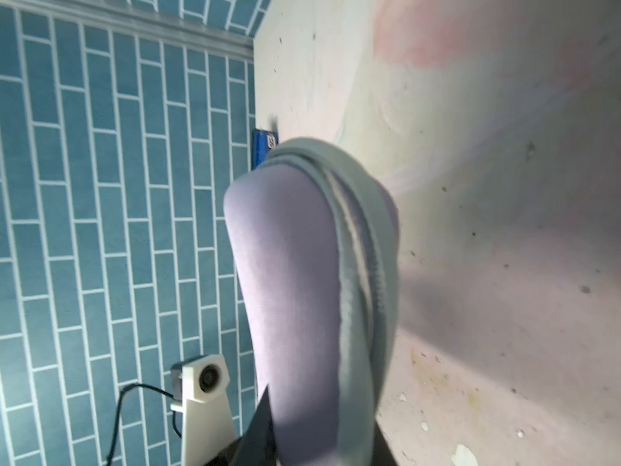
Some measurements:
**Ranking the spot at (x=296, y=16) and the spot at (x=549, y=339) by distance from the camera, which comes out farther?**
the spot at (x=296, y=16)

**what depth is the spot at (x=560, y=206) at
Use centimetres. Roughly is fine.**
12 cm

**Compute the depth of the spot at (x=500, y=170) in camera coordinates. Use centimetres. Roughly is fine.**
14 cm

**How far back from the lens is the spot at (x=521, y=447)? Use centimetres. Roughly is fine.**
13 cm

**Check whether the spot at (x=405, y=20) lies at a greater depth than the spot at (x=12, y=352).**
no

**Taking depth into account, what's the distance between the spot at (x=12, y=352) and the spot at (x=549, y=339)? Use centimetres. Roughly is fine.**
73 cm

